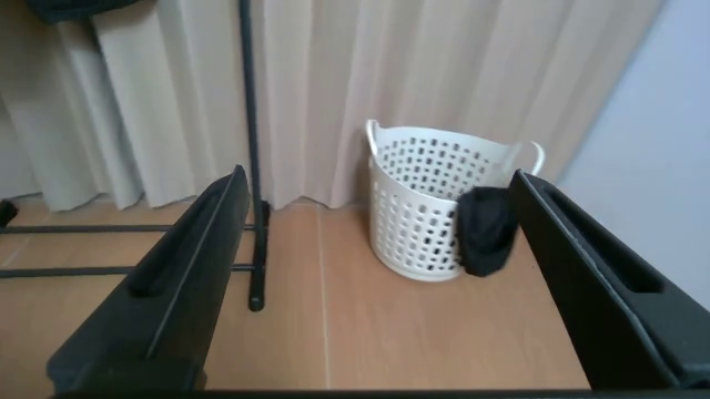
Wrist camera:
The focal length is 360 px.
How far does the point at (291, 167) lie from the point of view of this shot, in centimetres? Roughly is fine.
117 cm
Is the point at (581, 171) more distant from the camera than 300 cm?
No
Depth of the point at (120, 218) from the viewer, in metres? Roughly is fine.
1.11 m
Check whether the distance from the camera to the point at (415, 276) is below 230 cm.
Yes
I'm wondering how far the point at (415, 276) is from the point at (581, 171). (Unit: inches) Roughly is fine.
26 in
